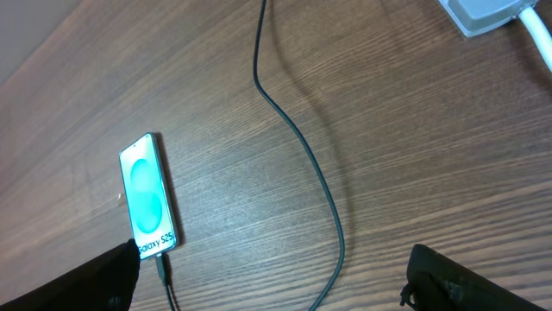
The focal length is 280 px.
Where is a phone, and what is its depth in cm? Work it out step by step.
Location: (150, 211)
Opposite edges: (134, 142), (159, 252)
Apparent size = sqrt((159 - 134)^2 + (252 - 142)^2) = 113 px
True size ≈ 14.1 cm
Depth = focal length * true size / apparent size = 280 * 14.1 / 113 = 34.9 cm
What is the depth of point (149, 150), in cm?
34.2
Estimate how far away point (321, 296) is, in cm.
23.2
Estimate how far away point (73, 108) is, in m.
0.456
